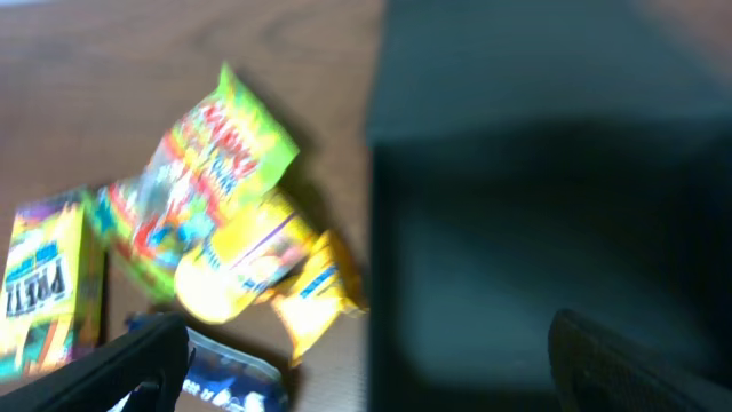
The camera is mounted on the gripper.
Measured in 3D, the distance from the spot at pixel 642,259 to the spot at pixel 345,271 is 20.0 cm.
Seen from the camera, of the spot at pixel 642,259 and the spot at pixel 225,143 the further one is the spot at pixel 225,143.
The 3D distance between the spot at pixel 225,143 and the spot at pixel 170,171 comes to 5.7 cm.
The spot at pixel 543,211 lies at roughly 26.7 cm from the camera.
